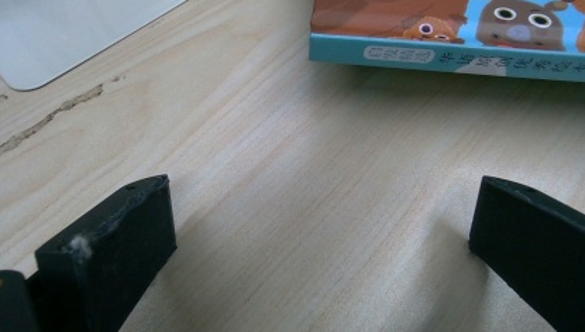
Tell me the distance from the viewpoint to the surface at (x=482, y=13).
1) 18.1 cm 2) 2.3 cm 3) 9.0 cm 4) 4.5 cm
3
Distance of the surface at (x=503, y=319) from the lens?
1) 5.3 cm 2) 8.5 cm
2
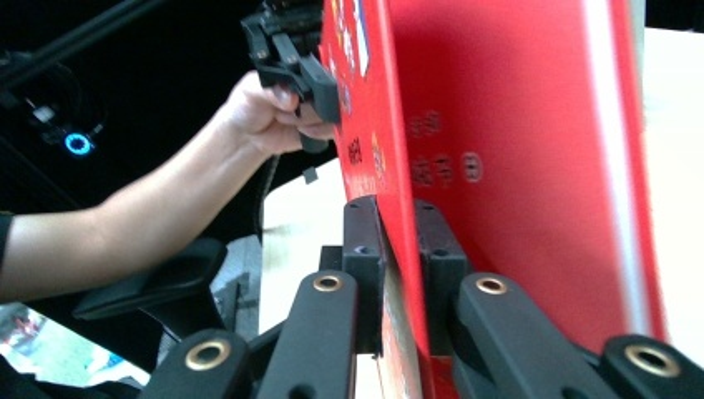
Tell me the distance from the viewpoint to the surface at (x=127, y=333).
1) 195.3 cm 2) 52.2 cm 3) 27.0 cm 4) 101.0 cm
4
Distance of the surface at (x=220, y=301) from the lens?
1) 488.4 cm 2) 141.7 cm 3) 263.0 cm 4) 906.7 cm
2
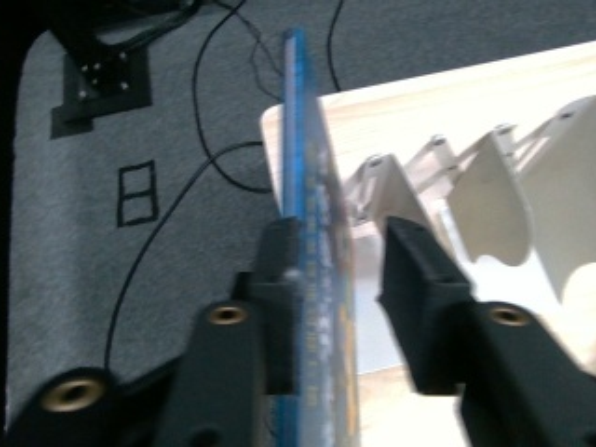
Tell me the distance from the viewpoint to the surface at (x=233, y=86).
1) 134.5 cm 2) 91.6 cm
1
Distance of the surface at (x=127, y=179) from the lens?
1) 954.2 cm 2) 483.0 cm 3) 123.8 cm 4) 244.5 cm
3
